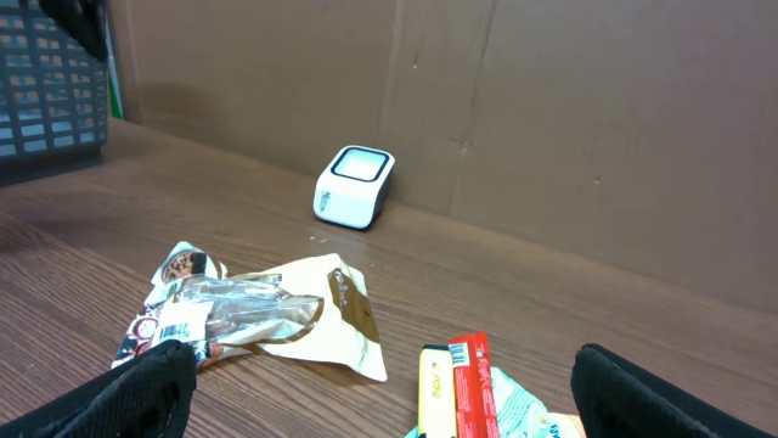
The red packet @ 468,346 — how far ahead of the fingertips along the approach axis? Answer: 182 mm
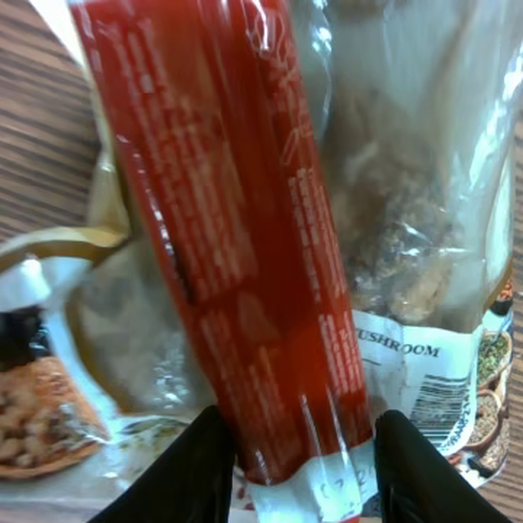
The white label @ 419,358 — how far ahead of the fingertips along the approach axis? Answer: 6 mm
